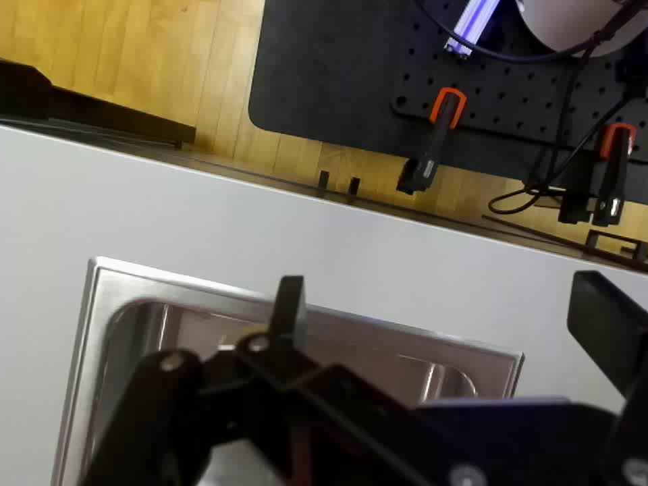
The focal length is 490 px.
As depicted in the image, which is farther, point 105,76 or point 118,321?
point 105,76

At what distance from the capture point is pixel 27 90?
0.614 meters

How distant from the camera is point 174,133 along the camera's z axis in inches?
48.25

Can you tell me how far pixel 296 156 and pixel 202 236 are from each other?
92.8cm

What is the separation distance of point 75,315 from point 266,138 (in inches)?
37.72

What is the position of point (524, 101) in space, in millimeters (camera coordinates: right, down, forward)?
(214, -151, 515)

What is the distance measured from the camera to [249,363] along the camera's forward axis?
0.108 metres

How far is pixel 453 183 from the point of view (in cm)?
135.3

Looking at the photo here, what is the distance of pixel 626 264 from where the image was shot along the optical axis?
0.584 metres

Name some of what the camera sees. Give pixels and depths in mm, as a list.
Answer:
- perforated plate [502,107]: 512 mm
- sink [192,293]: 539 mm

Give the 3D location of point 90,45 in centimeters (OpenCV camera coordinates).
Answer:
(-65.7, -55.8, 141.4)

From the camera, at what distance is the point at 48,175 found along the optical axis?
530 mm

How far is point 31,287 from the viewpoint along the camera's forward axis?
1.799ft

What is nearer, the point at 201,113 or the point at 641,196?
the point at 641,196

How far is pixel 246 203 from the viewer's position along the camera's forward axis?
0.526 m

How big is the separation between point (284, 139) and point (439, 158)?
938 mm

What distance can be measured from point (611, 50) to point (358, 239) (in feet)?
1.068

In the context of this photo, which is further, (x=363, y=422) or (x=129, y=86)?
(x=129, y=86)
